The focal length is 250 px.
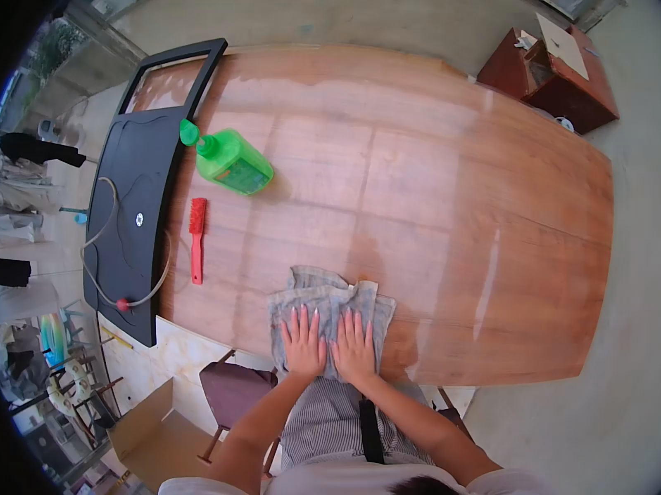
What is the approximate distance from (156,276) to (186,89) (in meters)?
0.518

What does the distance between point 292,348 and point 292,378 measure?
0.278 feet

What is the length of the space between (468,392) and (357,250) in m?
1.360

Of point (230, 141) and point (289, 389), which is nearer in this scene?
point (230, 141)

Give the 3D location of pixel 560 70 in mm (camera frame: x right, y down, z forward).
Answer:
(716, -584, 395)

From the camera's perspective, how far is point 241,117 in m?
0.564

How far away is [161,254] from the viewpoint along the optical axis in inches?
23.50

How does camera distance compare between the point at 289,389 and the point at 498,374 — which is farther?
the point at 498,374

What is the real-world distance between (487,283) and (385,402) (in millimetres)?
353

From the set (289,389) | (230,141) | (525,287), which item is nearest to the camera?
(230,141)

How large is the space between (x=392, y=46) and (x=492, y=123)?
3.842ft

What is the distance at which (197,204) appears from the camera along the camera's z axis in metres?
0.556

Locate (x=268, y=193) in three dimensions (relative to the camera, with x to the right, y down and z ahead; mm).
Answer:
(-145, -124, 567)

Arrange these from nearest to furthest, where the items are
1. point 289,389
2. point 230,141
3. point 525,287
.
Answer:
point 230,141 < point 289,389 < point 525,287

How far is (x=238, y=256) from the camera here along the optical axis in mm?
567

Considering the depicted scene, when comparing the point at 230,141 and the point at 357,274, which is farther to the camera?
the point at 357,274

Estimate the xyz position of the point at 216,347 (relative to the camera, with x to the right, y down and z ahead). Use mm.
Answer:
(-795, 680, 1521)

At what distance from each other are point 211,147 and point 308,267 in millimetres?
320

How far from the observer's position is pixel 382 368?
536mm

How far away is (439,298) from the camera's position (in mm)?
519

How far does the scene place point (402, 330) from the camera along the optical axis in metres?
0.535

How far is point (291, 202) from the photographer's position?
1.832 feet

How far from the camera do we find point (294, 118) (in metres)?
0.550
